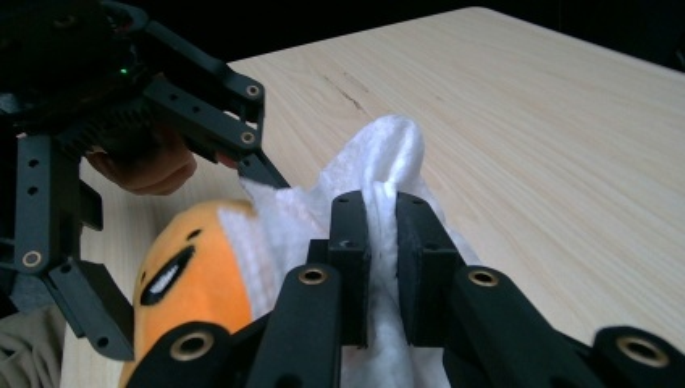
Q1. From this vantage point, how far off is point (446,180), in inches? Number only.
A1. 10.9

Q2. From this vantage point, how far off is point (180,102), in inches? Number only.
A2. 5.4

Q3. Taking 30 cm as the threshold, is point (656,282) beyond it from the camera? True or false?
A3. False.

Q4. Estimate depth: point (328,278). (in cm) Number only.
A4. 6.6

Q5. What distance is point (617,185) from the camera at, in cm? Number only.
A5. 26.3

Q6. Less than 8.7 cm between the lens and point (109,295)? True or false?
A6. False.

